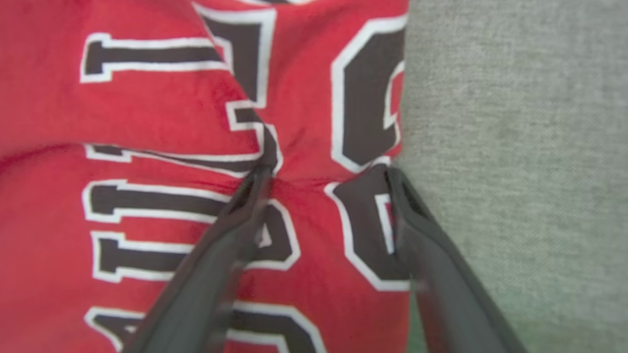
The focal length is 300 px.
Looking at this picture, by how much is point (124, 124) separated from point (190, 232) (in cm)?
3.6

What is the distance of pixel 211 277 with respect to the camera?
0.228 ft

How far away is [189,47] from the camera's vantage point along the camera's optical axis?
0.080 meters

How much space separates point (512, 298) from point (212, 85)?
0.345ft

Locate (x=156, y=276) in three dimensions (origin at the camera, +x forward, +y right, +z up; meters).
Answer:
(0.084, -0.043, -0.027)

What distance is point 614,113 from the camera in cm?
7.7

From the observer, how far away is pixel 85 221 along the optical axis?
0.087 m

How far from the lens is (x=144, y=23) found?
0.079 m

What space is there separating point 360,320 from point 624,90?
10.1cm

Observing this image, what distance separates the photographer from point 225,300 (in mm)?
72

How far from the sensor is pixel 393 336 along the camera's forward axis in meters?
0.087

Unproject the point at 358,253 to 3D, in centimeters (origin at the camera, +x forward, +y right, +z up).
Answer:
(8.7, 1.3, -2.2)

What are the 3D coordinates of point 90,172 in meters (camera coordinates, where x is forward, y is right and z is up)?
(0.090, -0.066, 0.001)

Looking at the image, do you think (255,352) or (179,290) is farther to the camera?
(255,352)

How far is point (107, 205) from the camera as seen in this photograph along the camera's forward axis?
8.6 centimetres

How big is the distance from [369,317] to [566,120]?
0.263ft

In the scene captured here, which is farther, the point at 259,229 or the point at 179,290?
the point at 259,229

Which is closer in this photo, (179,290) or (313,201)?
(179,290)

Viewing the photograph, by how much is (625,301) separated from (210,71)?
5.21 inches

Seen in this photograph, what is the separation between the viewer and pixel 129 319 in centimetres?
8.6

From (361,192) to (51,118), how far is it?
9.2 cm
